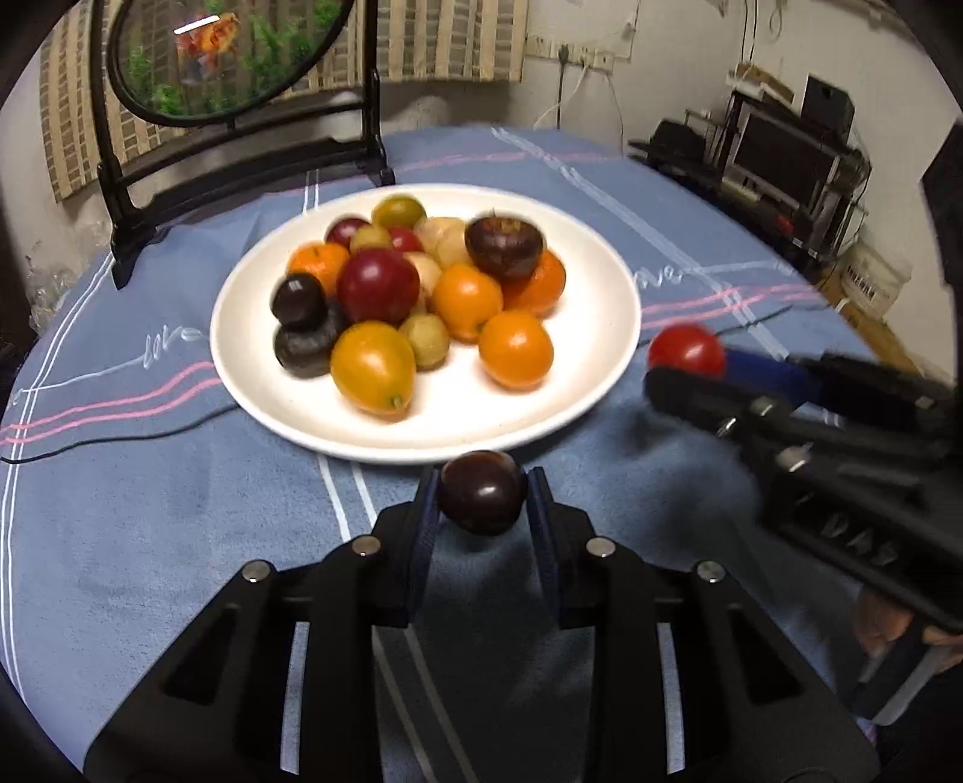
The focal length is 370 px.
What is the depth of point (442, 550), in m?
0.136
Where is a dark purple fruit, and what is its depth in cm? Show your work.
Position in the image: (482, 491)
Endpoints: (438, 485), (523, 499)
Apparent span = √((523 - 438)² + (499 - 485)²) = 86 px
Real span ≈ 2.6 cm
Depth = focal length · real span / apparent span = 370 · 2.6 / 86 = 11.2 cm
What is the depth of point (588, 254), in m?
0.242
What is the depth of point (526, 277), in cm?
19.3
